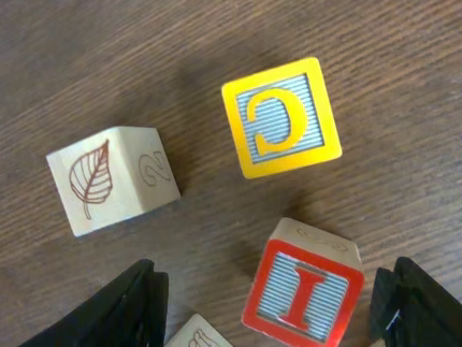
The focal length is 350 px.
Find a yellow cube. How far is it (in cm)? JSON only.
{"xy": [276, 100], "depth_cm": 10.5}
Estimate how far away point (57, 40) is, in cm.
15.5
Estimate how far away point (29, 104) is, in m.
0.160
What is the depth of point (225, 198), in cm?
14.2
